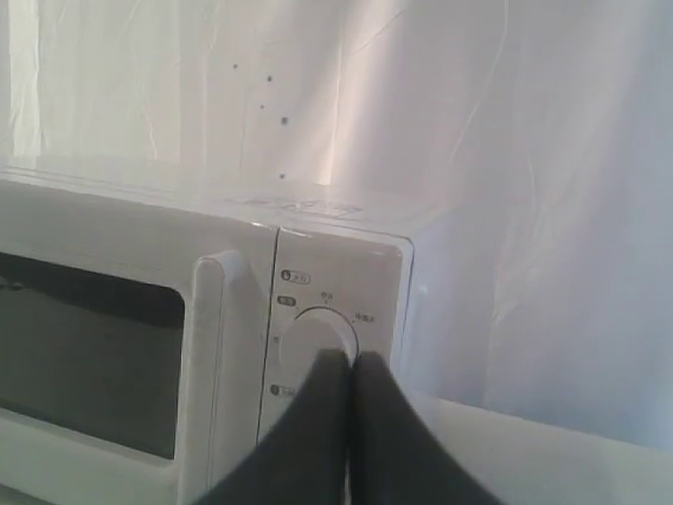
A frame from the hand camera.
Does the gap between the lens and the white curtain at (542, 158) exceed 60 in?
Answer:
No.
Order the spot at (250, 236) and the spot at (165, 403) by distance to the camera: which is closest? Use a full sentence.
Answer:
The nearer to the camera, of the spot at (250, 236) and the spot at (165, 403), is the spot at (250, 236).
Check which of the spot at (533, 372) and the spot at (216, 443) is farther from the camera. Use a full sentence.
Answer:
Of the spot at (533, 372) and the spot at (216, 443), the one farther from the camera is the spot at (533, 372).
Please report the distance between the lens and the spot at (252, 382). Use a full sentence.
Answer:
The spot at (252, 382) appears at a camera distance of 14.8 in.
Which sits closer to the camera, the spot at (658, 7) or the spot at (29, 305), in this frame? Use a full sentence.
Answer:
Looking at the spot at (658, 7) and the spot at (29, 305), the camera sits closer to the spot at (29, 305).
